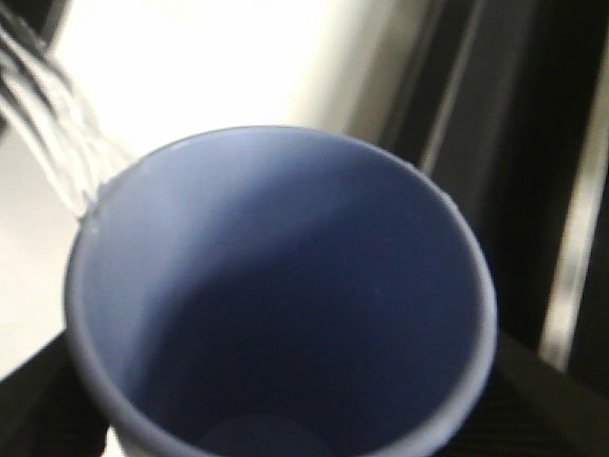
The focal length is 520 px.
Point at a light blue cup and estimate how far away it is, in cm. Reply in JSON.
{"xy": [281, 288], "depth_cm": 13.4}
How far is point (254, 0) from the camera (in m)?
0.428
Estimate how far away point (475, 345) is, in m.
0.083
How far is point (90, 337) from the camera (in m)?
0.083
